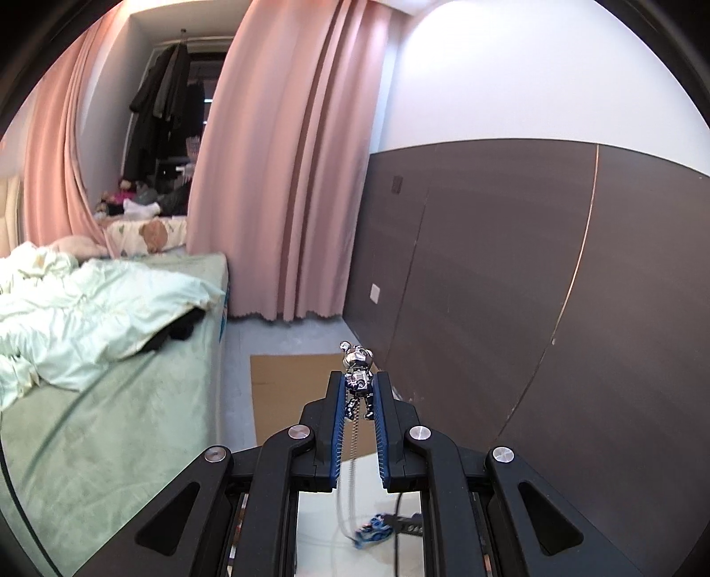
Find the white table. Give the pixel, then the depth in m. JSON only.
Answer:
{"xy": [320, 528], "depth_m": 0.304}

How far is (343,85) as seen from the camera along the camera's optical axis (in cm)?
120.9

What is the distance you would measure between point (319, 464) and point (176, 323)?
2.520ft

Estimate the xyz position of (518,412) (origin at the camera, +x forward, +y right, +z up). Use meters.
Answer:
(0.659, 0.471, -0.304)

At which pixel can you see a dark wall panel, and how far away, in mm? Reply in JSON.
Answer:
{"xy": [510, 266], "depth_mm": 712}

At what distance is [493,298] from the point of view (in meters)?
0.78

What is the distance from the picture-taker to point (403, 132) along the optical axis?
1.28 metres

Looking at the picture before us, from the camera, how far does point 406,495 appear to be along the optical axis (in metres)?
0.38

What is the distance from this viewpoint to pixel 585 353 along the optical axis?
1.583 feet

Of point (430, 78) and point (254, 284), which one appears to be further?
point (254, 284)

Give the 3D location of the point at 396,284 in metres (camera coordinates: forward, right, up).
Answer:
(1.310, 0.190, 0.116)

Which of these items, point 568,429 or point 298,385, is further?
point 298,385

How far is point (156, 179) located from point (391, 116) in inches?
89.24

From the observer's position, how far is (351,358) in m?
0.14

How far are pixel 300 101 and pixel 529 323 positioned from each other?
5.020ft

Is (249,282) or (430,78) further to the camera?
(249,282)

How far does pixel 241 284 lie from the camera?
1.54 meters

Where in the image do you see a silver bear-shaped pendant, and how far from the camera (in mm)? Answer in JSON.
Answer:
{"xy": [357, 366], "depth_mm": 134}

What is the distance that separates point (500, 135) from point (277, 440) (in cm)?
104.0

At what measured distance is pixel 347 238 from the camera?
1.67 meters
